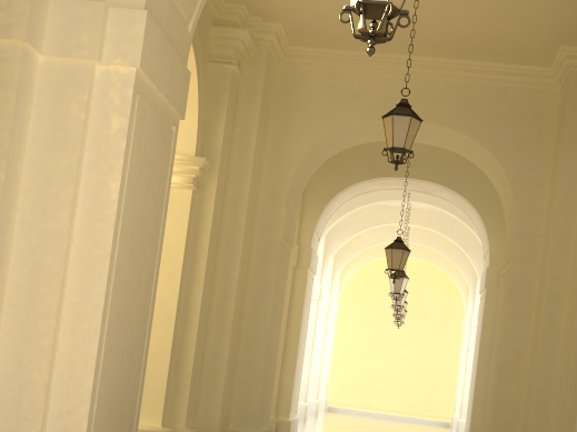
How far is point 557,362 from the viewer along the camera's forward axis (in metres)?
13.8

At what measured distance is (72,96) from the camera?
7140 mm

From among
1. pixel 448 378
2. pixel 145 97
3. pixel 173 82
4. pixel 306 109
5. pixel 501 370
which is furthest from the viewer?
pixel 448 378

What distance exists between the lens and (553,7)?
1300 cm

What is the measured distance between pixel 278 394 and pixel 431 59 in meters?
7.71

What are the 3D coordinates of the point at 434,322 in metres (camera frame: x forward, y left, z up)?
(41.32, -6.21, -4.56)

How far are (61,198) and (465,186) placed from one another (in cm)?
1386

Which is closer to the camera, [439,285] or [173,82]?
[173,82]

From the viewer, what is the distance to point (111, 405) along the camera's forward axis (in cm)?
738

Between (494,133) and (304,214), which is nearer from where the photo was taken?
(494,133)

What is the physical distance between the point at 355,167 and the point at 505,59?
18.2 feet

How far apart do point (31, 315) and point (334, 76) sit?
9.78 m

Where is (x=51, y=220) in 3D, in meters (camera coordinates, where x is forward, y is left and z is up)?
(7.01, 1.70, -0.04)

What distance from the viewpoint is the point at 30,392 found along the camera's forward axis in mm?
6818

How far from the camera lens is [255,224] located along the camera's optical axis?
1554 cm

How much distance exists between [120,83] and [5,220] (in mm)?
1307

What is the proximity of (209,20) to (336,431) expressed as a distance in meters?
13.6

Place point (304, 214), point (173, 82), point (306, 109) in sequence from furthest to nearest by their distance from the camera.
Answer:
point (304, 214) > point (306, 109) > point (173, 82)

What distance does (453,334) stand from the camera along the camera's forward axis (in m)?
41.1

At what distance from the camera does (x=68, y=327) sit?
6967mm

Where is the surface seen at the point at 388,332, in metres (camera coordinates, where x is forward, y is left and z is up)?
(41.48, -4.29, -5.01)

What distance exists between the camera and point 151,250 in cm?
810

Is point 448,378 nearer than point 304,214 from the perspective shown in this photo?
No
